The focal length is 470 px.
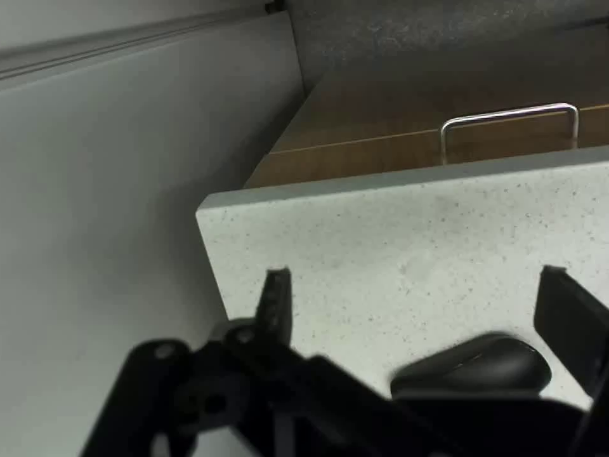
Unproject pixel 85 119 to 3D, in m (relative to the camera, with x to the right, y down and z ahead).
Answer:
(-0.178, -0.089, 0.389)

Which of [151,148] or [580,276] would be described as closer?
[580,276]

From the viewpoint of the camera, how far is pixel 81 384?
364 millimetres

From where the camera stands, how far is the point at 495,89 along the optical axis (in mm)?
503

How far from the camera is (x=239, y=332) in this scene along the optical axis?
0.12 meters

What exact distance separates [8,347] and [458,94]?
477mm

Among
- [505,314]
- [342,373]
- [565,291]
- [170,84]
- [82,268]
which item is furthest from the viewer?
[170,84]

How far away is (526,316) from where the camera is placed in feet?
1.06

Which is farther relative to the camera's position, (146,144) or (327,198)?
(146,144)

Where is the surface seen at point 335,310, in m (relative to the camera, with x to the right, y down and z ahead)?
(0.024, 0.062, 0.349)

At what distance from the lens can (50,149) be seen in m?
0.35

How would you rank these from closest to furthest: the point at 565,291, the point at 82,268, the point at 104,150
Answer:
the point at 565,291 → the point at 82,268 → the point at 104,150

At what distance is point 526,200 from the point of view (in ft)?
0.94

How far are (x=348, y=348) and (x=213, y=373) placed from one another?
0.26 metres

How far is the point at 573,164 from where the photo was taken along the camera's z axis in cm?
27.7

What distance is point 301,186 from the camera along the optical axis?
12.86 inches

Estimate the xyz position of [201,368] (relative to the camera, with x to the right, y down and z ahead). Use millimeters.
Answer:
(-25, 33, 112)

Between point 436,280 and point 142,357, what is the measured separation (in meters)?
0.25

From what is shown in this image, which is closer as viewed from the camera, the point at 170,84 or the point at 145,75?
the point at 145,75

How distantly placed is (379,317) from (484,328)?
3.04 inches

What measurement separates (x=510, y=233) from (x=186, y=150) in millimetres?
369

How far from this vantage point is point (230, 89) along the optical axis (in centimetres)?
66.3

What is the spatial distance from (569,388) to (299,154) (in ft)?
0.96
